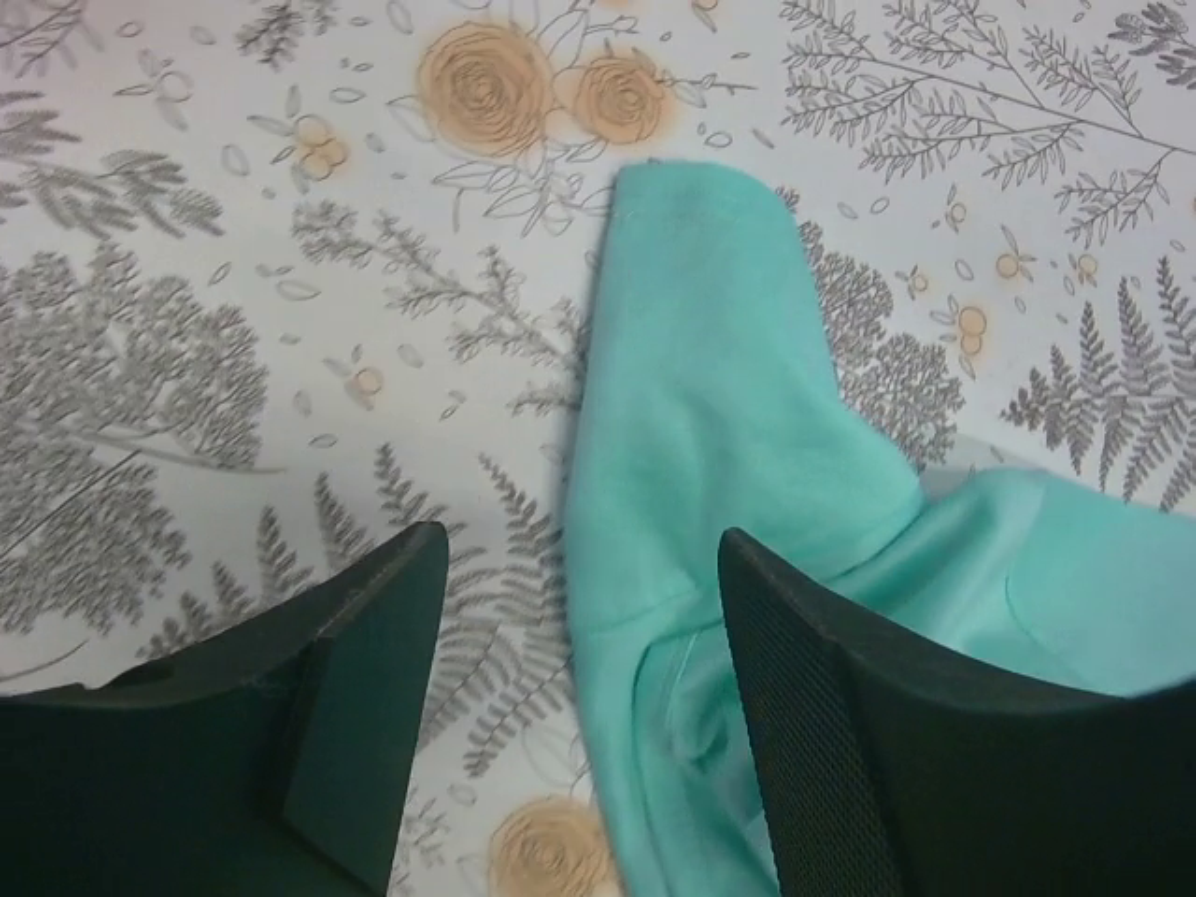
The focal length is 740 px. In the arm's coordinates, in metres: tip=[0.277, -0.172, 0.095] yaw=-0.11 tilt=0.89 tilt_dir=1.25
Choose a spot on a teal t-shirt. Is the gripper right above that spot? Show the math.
Teal t-shirt: at (716, 425)
Going straight down, the gripper lands at: (516, 511)
Gap right in the image ~ 0.053 m
Gap up in the image ~ 0.026 m
Image right, in the arm's axes = (cos(yaw), sin(yaw)) = (cos(-0.11), sin(-0.11)) = (0.994, -0.110)
Image up, in the arm's axes = (-sin(yaw), cos(yaw)) = (0.110, 0.994)
Move = gap right * image right + gap up * image up = 0.053 * (0.994, -0.110) + 0.026 * (0.110, 0.994) = (0.056, 0.020) m
Target = tip + move = (0.277, -0.172) + (0.056, 0.020) = (0.333, -0.152) m
Distance to move = sqrt(0.056**2 + 0.020**2) = 0.059 m
Lined up (within 0.02 m)? 0.059 >= 0.02, so no
